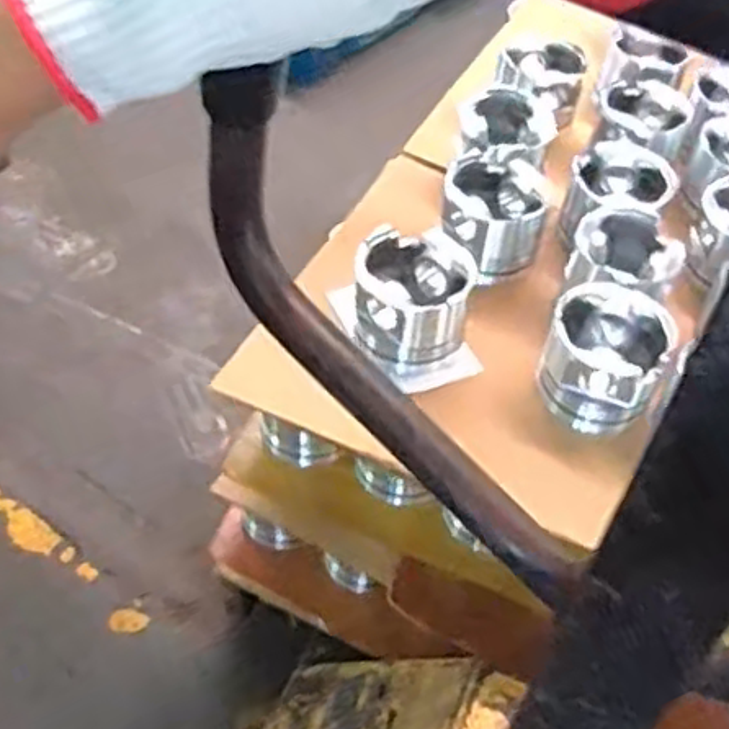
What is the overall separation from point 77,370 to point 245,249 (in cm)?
150.6

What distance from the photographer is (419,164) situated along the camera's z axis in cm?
110.2

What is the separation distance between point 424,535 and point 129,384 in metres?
0.858

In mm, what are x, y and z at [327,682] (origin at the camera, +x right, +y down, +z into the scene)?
(-39, 376, 1148)

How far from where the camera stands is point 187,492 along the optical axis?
1673 millimetres

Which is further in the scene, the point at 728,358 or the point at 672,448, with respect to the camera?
the point at 672,448

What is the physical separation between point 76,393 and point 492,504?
1.503 m

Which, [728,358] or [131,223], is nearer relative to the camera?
[728,358]

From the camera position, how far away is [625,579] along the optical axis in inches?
12.18

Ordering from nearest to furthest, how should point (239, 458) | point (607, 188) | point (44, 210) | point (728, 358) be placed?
point (728, 358) → point (607, 188) → point (239, 458) → point (44, 210)

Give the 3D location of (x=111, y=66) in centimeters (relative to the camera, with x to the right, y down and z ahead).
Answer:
(-6.4, -7.7, 24.1)

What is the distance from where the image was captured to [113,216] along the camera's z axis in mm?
2013

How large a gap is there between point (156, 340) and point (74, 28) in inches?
61.21

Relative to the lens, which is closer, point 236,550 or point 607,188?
point 607,188

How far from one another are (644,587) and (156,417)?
148.0 cm

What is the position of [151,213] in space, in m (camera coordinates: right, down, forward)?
(-0.447, -0.325, 2.012)

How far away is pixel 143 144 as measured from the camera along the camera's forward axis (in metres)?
1.948

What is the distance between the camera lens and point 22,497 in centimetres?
154.1

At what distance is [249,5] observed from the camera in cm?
23.1

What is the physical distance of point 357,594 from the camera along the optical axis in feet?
3.957

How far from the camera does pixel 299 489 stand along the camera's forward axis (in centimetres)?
109.4

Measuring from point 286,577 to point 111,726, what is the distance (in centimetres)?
33.9

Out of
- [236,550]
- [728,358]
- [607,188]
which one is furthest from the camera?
[236,550]
